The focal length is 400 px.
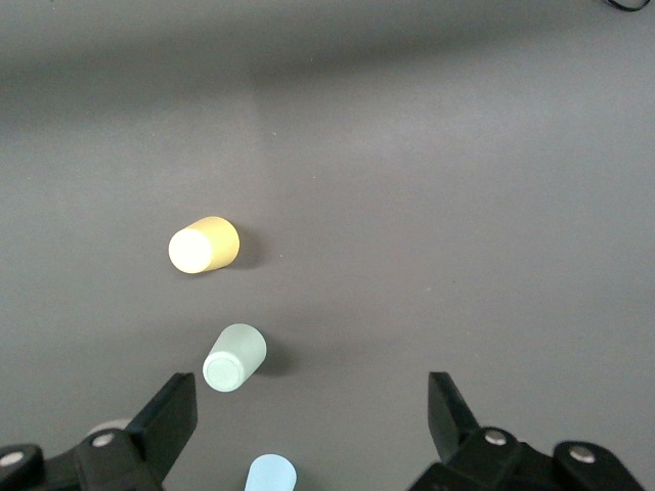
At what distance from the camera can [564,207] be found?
0.540 m

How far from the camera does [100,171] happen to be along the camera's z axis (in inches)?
22.44

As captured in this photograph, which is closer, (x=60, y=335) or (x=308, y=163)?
(x=308, y=163)

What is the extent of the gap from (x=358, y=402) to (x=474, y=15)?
564 mm

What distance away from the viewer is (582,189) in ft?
1.754

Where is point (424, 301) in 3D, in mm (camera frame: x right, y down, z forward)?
(136, 78, 571)

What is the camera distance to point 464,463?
0.317 feet

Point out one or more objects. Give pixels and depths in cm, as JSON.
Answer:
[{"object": "yellow cup", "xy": [202, 247], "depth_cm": 49.1}]

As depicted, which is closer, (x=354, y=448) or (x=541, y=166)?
(x=541, y=166)

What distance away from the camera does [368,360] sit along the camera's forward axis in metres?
0.591

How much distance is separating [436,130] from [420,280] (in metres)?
0.209

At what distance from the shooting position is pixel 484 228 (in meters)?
0.550

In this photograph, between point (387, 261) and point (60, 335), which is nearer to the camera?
point (387, 261)

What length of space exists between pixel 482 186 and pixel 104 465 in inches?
21.12

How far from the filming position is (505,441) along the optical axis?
3.97 inches

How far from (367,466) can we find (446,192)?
439mm

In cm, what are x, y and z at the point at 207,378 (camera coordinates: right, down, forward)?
(-16.1, 17.3, 51.6)

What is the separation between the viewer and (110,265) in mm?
591
